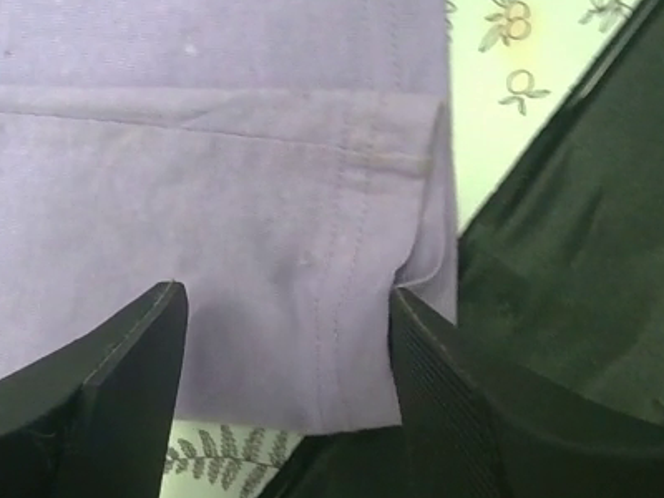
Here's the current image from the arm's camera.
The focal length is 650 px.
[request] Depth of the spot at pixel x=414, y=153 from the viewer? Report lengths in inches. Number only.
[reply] 6.3
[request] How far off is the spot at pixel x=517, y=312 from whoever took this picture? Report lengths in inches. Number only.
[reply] 6.4
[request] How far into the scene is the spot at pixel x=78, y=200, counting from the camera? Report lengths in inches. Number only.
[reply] 6.5
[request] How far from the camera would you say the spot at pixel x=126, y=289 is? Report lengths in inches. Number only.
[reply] 6.6
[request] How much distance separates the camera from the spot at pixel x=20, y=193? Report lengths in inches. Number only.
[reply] 6.6
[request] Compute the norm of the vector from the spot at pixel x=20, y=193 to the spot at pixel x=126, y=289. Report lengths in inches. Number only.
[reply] 1.5
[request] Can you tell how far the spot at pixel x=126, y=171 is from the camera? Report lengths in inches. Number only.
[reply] 6.5
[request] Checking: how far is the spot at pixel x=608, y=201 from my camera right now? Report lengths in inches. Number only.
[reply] 6.3
